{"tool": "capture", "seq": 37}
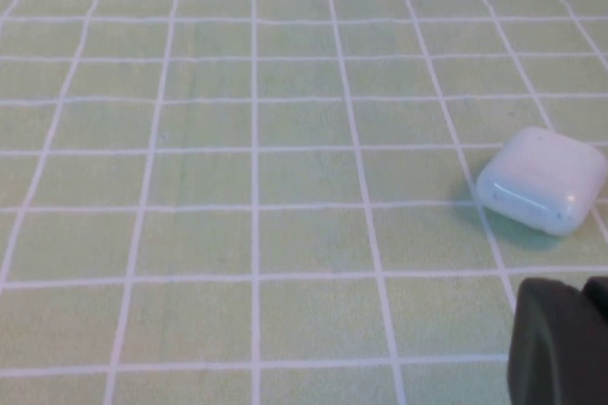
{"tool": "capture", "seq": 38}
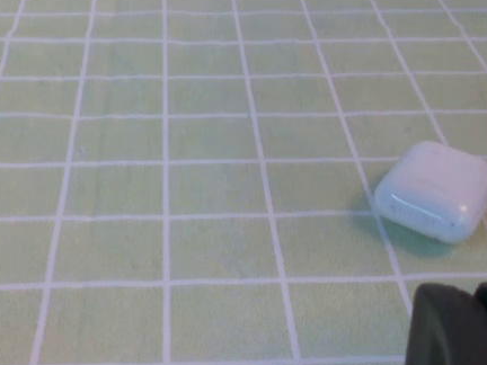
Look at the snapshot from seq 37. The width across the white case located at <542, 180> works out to 43 mm.
